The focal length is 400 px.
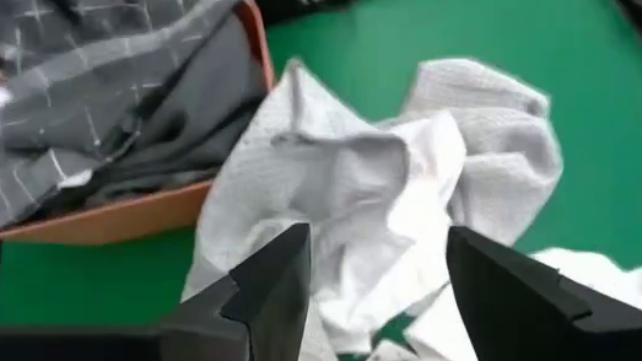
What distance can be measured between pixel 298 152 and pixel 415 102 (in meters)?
0.15

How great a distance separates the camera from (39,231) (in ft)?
1.02

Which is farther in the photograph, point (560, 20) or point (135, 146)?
point (560, 20)

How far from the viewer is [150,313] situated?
38.3 centimetres

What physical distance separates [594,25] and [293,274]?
475 mm

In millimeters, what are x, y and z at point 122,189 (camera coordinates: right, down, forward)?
(-157, 7, 324)

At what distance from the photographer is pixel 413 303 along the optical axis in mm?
314

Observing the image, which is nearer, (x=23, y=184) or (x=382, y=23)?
(x=23, y=184)

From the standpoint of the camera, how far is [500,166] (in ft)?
1.06

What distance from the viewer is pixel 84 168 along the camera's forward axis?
310 mm

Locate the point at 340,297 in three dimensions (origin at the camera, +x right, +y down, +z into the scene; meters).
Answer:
(0.016, 0.093, 0.317)

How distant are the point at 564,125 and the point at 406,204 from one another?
0.19m

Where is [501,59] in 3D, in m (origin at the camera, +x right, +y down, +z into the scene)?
(0.193, -0.129, 0.408)

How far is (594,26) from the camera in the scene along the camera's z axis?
0.40m

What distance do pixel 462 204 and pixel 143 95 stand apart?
0.903 ft

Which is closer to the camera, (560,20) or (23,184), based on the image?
(23,184)

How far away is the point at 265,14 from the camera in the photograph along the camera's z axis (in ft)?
1.55

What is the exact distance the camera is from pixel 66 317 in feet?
1.31

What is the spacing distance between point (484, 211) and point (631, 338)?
308mm

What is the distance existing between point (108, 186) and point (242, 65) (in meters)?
0.14

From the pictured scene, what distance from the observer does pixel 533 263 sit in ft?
0.26
